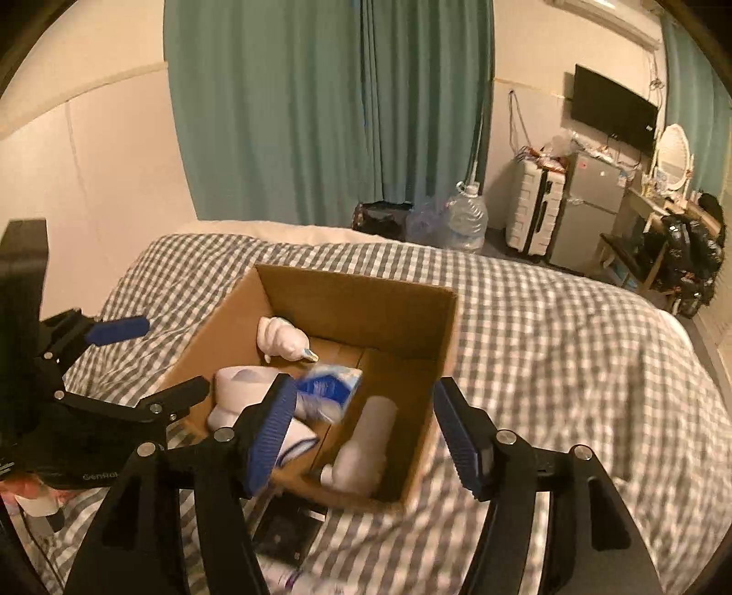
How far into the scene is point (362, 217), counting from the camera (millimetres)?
1972 mm.
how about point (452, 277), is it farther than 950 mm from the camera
No.
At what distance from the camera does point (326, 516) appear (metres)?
0.209 m.
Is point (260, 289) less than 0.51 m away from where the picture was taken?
Yes.
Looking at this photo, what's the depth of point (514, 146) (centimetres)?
154.7 cm.
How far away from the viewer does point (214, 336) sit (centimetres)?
25.1 cm.
